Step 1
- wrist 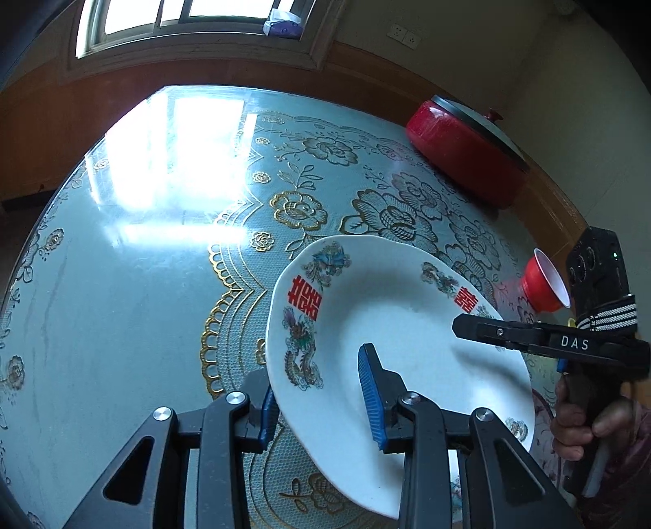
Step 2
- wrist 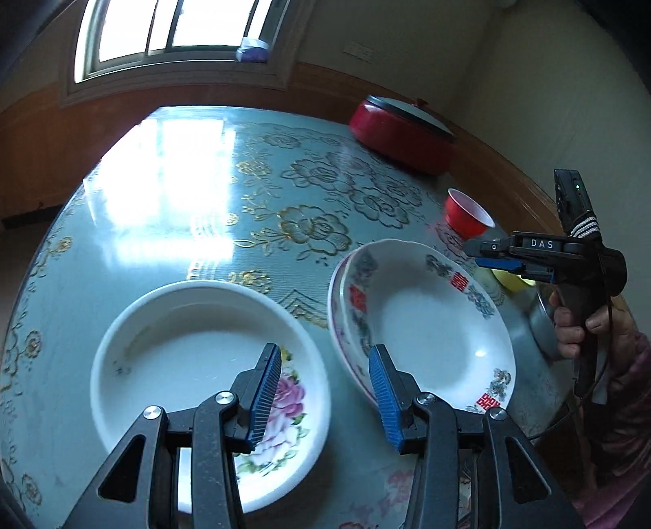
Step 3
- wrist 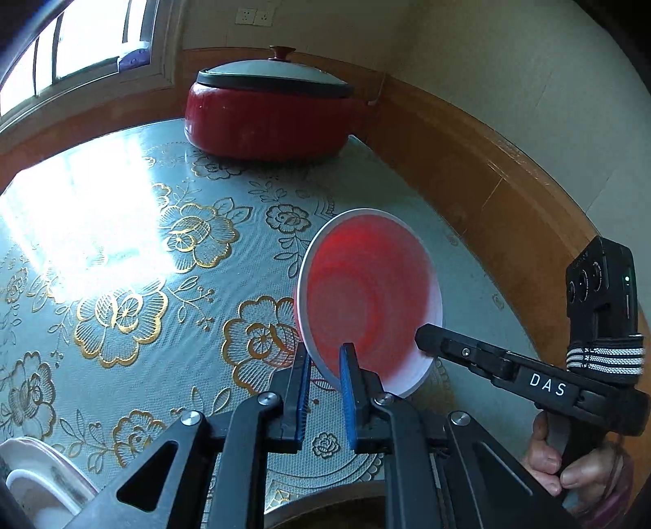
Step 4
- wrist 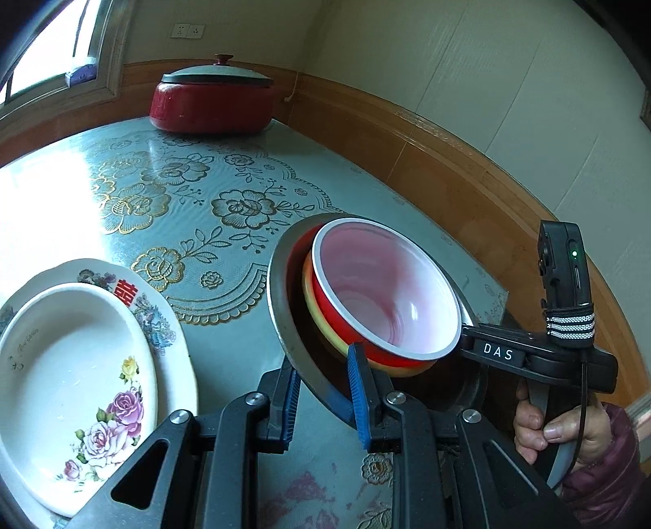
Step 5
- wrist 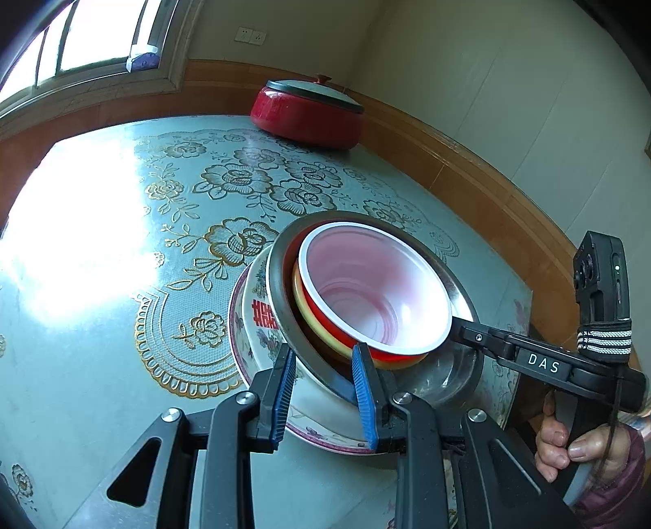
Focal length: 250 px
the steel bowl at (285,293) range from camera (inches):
5.4
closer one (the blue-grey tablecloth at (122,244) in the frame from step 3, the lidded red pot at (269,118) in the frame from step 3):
blue-grey tablecloth
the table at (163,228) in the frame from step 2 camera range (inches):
8.7
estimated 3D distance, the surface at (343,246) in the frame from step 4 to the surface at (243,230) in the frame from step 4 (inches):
5.8
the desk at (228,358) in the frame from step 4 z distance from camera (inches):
6.5
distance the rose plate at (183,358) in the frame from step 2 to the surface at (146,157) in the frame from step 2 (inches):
14.2
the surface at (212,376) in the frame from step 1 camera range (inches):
4.8
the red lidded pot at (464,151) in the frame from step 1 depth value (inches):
15.7
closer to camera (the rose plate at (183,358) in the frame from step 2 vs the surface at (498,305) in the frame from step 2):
rose plate at (183,358) in the frame from step 2
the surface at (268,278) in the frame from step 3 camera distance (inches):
9.2
